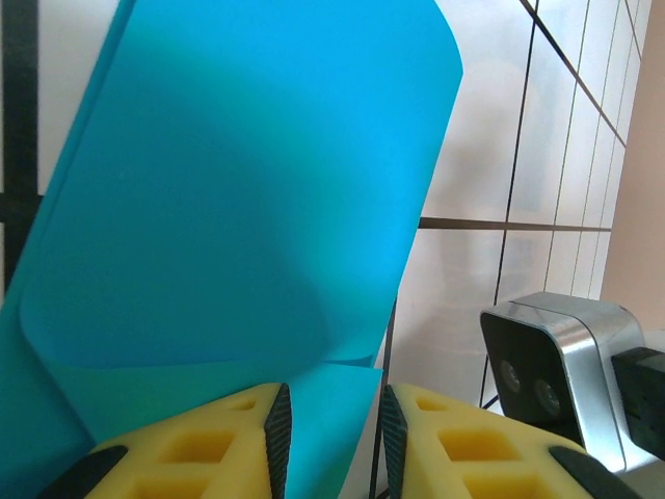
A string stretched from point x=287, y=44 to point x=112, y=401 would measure 7.6 cm.
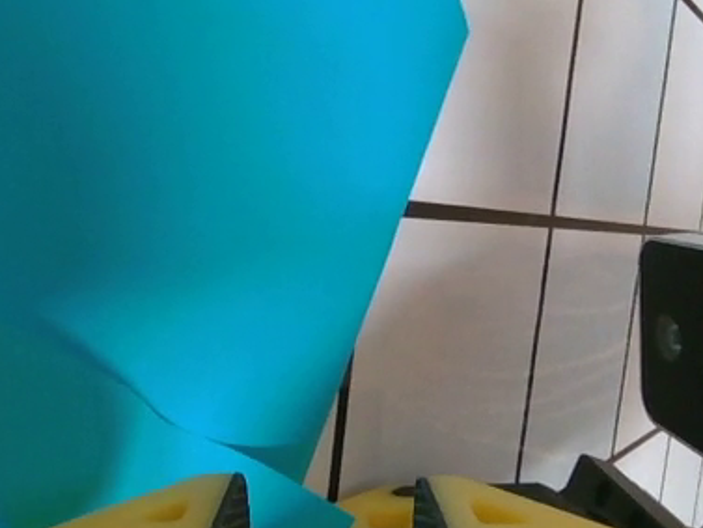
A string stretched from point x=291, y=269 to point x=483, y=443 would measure 10.8 cm.
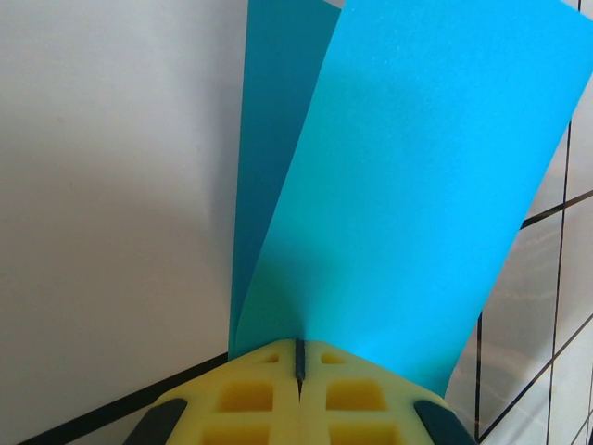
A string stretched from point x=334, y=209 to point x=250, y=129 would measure 2.8 cm.
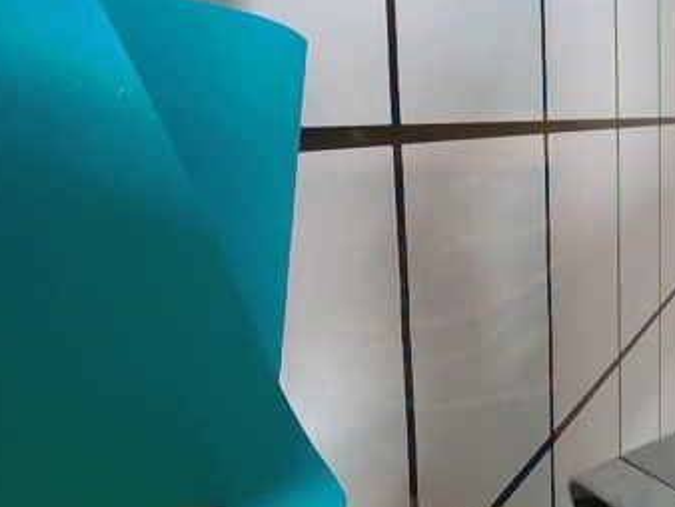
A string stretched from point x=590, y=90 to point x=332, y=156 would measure 18.1 cm.
